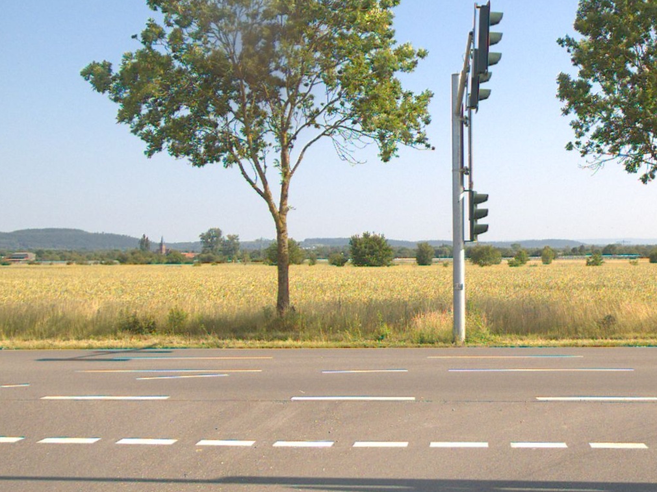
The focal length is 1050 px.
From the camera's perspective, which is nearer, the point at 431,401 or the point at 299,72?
the point at 431,401

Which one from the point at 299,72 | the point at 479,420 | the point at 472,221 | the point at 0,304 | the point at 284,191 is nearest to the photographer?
the point at 479,420

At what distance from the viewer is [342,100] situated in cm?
3203

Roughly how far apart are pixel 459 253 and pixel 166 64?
41.7 feet

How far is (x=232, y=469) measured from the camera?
322 inches

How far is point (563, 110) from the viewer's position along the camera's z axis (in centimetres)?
3470

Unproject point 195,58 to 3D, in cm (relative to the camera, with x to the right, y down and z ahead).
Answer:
(-393, -535, 3217)

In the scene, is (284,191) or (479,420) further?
(284,191)

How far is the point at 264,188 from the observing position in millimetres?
33269

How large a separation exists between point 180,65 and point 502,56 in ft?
57.2

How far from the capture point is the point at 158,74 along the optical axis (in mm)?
31356

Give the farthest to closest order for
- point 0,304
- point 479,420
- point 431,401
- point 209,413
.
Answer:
point 0,304 > point 431,401 > point 209,413 > point 479,420

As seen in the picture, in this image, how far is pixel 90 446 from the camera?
30.2 ft

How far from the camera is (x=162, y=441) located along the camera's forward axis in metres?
9.48

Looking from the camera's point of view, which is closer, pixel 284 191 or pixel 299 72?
pixel 299 72

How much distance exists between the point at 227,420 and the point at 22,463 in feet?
8.70

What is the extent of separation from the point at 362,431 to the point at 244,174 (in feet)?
81.6

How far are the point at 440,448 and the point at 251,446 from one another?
1638mm

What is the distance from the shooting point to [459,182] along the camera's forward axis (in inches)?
978

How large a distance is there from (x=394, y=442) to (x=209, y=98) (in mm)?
24708

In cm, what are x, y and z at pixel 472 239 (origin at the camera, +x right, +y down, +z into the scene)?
(343, -15, 2483)

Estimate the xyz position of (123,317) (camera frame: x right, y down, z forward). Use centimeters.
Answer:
(-641, 213, 3394)

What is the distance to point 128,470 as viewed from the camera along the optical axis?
809cm
